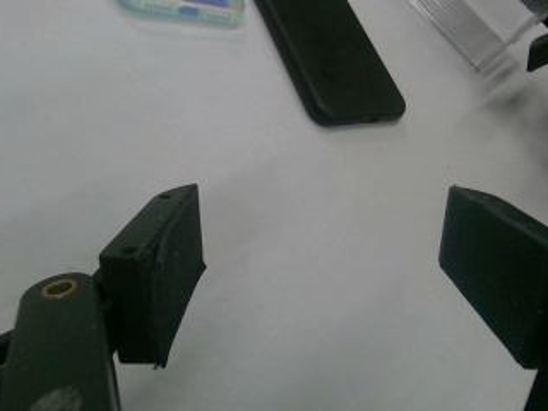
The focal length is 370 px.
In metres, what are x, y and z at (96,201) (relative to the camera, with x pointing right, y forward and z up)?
(-0.071, 0.152, 0.002)

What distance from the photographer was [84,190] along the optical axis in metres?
0.152

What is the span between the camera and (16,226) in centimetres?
13.7

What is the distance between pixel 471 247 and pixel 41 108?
170 mm

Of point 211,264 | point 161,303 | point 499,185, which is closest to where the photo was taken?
point 161,303

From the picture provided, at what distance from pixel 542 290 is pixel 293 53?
19.4cm

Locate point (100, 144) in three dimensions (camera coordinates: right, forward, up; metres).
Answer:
(-0.075, 0.162, 0.026)

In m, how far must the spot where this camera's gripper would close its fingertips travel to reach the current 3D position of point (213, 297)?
0.067

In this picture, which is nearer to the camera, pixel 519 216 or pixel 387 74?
pixel 519 216

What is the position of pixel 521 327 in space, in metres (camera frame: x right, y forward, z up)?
(0.050, 0.073, -0.025)

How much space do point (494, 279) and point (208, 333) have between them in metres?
0.105

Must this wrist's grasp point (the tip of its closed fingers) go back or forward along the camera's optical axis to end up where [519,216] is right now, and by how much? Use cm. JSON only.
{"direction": "back", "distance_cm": 3.0}

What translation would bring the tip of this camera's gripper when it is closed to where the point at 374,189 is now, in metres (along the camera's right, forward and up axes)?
(0.045, 0.104, 0.012)

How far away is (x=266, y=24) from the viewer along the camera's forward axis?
240mm

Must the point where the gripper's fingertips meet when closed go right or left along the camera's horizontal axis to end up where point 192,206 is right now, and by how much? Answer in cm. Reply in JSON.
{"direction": "left", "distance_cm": 3.4}

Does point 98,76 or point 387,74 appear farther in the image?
point 387,74

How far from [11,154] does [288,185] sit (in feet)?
0.392

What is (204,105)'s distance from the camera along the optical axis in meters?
0.193

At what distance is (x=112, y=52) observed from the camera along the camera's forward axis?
0.185 metres

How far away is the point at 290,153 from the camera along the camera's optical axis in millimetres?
202

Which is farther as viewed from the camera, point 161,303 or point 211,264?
point 211,264

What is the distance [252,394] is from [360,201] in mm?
114

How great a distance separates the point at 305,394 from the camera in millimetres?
150

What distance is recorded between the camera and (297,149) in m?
0.205

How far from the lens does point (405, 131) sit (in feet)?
0.823

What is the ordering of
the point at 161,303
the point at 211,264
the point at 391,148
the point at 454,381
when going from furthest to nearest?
the point at 391,148 → the point at 454,381 → the point at 211,264 → the point at 161,303

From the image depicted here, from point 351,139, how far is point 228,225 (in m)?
0.101
